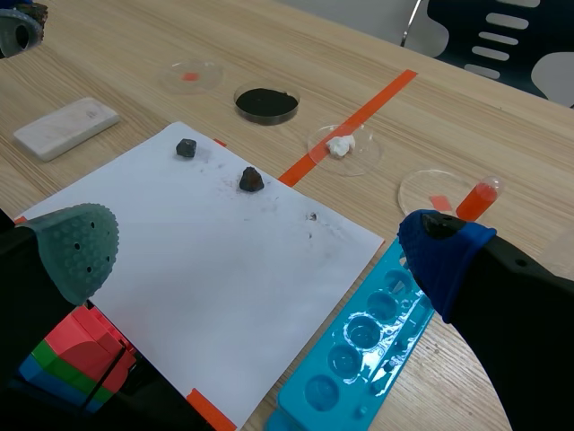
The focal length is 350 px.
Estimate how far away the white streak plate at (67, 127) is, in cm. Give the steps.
Real size ≈ 10.4 cm
Edge pixels: (24, 149), (108, 107)
Apparent size = √((108 - 24)² + (149 - 107)²) = 94 px
Depth = focal length × real size / apparent size = 350 × 10.4 / 94 = 38.7 cm
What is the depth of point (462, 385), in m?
0.262
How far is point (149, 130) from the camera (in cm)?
43.1
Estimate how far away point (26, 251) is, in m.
0.078
